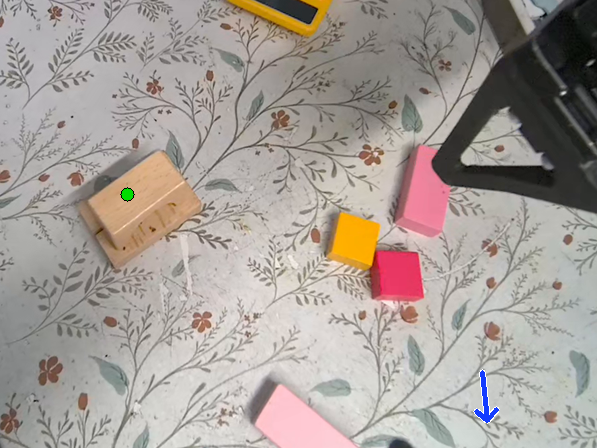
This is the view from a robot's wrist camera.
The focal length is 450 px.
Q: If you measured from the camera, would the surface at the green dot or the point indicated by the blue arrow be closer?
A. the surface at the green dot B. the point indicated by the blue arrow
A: A
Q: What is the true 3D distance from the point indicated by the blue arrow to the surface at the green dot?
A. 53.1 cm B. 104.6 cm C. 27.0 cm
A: C
